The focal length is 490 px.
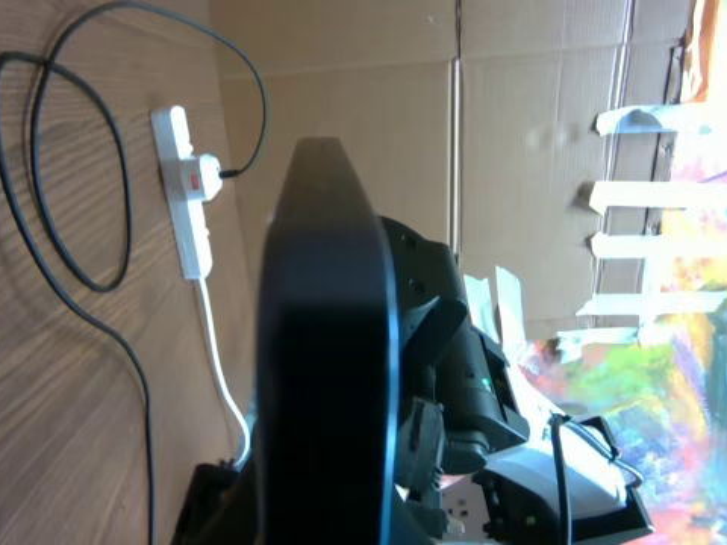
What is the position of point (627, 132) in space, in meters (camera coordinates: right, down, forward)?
(0.507, -0.271, 0.990)

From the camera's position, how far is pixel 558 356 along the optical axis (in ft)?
3.84

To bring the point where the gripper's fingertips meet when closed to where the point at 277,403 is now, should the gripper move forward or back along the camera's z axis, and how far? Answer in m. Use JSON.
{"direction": "back", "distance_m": 0.036}

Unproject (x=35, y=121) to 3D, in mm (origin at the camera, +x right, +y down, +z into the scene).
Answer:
(-214, -98, 302)

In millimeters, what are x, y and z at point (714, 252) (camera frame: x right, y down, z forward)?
(742, -44, 1104)

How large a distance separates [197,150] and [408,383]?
22.86 inches

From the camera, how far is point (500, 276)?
108.2cm

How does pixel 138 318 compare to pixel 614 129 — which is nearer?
pixel 138 318

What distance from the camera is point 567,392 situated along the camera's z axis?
120.9cm

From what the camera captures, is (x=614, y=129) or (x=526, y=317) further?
(x=526, y=317)

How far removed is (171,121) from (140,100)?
0.04 m

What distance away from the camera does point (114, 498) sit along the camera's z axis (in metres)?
0.38

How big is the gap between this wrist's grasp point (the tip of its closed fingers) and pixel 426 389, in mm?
171

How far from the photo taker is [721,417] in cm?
126.6

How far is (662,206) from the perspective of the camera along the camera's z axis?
1053 mm

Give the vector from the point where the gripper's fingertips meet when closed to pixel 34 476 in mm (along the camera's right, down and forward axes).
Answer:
(-191, 90, 186)

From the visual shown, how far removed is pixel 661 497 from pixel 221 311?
1.29 meters

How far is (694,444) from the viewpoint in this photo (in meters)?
1.29

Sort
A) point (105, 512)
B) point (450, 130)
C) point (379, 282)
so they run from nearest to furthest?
point (379, 282), point (105, 512), point (450, 130)

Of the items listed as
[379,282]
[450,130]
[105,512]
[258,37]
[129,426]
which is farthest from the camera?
[450,130]

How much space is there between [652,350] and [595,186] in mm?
434

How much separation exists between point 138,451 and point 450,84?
802 mm

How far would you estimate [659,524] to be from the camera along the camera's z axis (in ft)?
4.56

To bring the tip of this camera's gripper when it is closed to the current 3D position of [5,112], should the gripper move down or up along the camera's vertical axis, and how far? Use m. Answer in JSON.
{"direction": "up", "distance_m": 0.131}

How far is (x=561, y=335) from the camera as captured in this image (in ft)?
3.77

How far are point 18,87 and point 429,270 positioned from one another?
287mm

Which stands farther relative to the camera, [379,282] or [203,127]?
[203,127]
